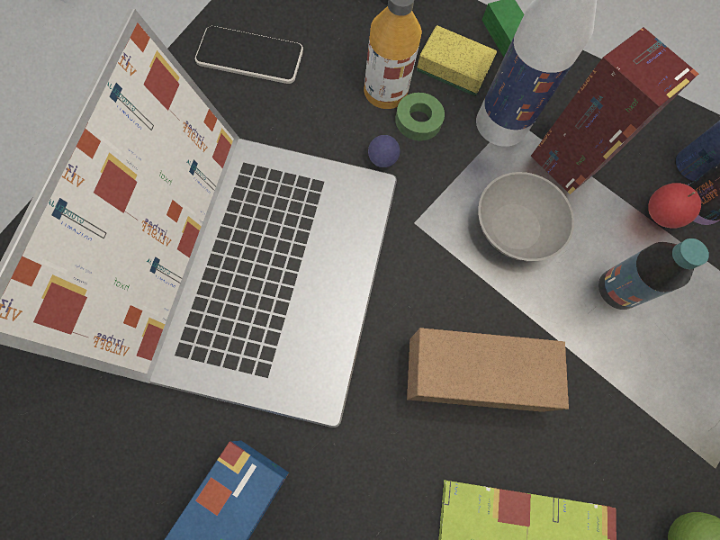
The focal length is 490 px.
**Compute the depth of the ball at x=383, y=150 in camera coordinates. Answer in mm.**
633 mm

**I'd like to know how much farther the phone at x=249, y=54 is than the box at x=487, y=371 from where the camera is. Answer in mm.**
187 mm

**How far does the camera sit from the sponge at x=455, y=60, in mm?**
695 mm

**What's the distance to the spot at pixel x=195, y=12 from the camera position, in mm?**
1583 mm

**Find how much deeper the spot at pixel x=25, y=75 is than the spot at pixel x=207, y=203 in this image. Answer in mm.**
856 mm

